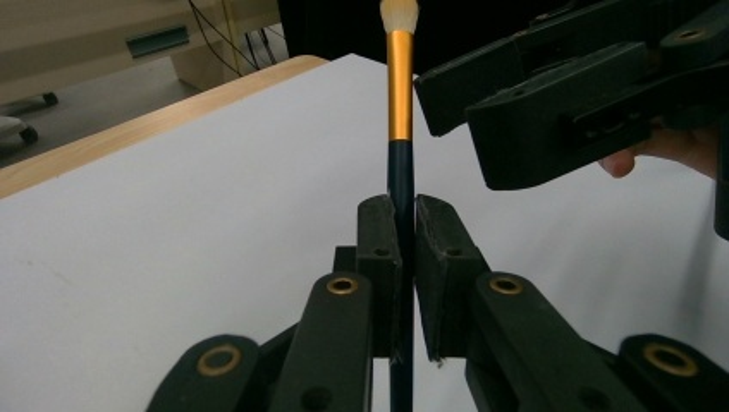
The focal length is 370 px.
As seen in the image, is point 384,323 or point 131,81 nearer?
point 384,323

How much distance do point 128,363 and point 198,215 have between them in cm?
12.2

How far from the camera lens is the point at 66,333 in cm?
22.5

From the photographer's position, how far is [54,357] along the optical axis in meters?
0.213

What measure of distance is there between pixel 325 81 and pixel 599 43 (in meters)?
0.388

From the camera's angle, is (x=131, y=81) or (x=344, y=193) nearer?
(x=344, y=193)

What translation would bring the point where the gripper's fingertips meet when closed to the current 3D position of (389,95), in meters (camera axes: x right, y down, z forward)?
(-0.003, -0.036, -0.018)

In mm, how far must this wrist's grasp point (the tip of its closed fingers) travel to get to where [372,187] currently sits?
213

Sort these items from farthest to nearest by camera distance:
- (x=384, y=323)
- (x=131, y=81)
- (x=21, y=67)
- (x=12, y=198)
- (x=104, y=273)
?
1. (x=131, y=81)
2. (x=21, y=67)
3. (x=12, y=198)
4. (x=104, y=273)
5. (x=384, y=323)

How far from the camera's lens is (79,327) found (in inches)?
8.97

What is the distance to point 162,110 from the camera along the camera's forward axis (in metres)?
0.473

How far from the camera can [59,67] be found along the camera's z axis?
1134 mm

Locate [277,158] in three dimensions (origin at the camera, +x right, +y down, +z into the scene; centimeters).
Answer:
(-8.4, -4.6, 35.8)

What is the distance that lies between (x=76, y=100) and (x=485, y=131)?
87.40 inches

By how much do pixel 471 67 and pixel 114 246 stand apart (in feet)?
0.913

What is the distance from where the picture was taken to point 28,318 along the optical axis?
23.3 centimetres

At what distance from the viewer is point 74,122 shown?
1.597m

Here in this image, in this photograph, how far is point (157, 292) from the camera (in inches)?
9.69

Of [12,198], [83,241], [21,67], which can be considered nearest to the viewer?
[83,241]

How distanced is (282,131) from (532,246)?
0.266m

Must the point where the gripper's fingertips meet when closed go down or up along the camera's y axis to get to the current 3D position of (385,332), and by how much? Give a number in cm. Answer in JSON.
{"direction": "down", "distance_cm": 1.9}

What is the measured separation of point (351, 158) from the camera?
0.357 metres

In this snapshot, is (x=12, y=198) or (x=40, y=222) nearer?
(x=40, y=222)

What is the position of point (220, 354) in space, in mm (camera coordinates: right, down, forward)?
(-23, 24, 59)

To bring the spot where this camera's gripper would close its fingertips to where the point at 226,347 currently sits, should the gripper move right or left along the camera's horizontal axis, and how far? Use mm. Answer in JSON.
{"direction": "left", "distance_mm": 32}

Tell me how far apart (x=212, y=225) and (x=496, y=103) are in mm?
258

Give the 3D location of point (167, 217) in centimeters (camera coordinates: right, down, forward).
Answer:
(-15.9, 0.9, 30.0)
